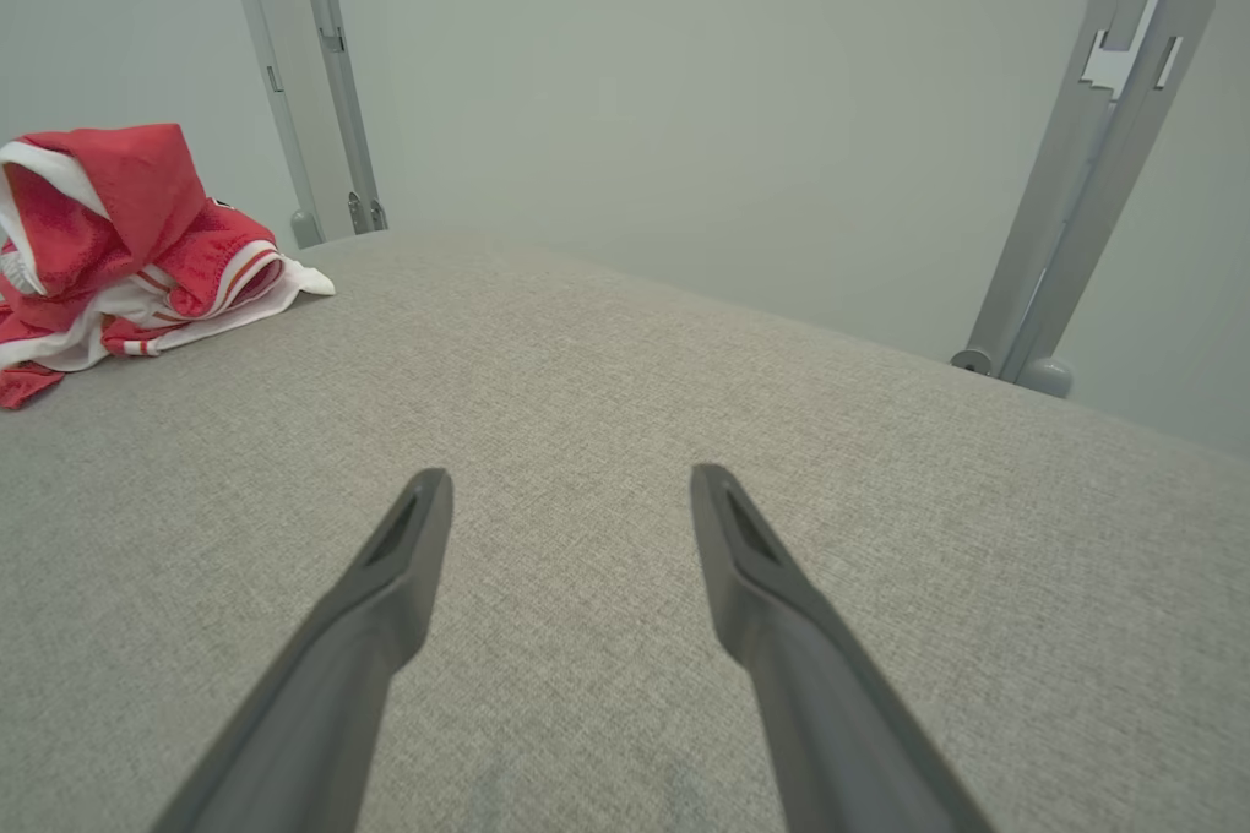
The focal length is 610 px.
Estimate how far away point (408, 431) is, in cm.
27.7
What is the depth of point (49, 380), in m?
0.35
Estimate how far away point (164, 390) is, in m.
0.33
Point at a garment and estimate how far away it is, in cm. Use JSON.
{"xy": [142, 268], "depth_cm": 34.9}
